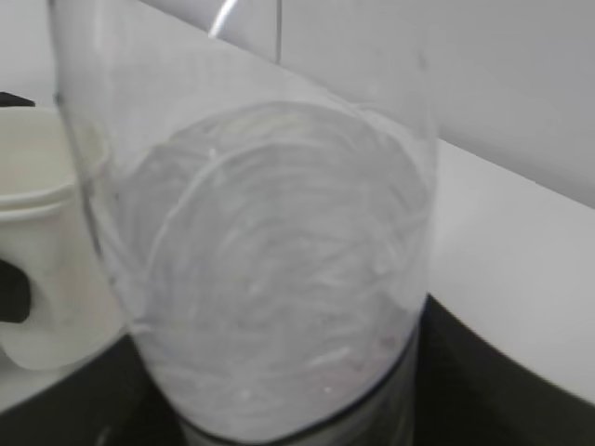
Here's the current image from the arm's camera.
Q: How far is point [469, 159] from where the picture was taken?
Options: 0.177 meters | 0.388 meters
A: 0.388 meters
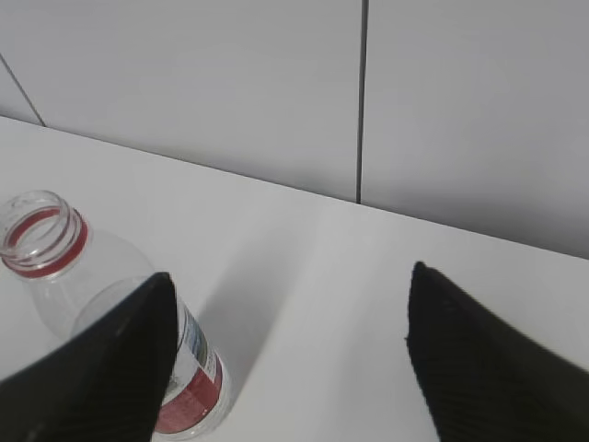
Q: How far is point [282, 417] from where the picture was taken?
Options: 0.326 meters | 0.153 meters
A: 0.326 meters
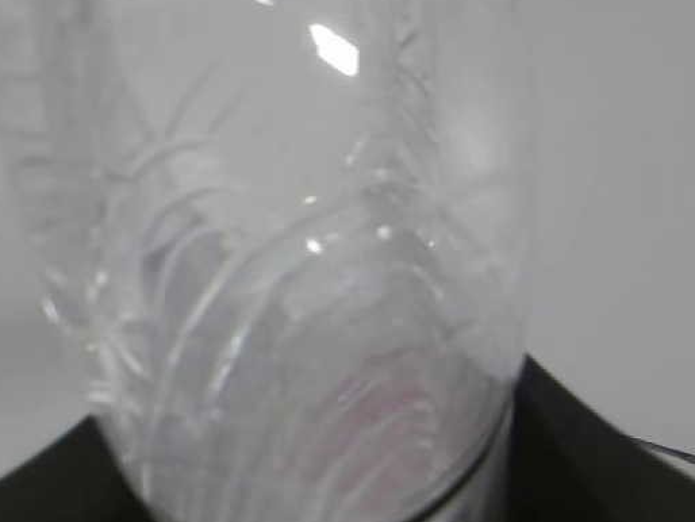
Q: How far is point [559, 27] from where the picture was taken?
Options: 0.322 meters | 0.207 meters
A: 0.322 meters
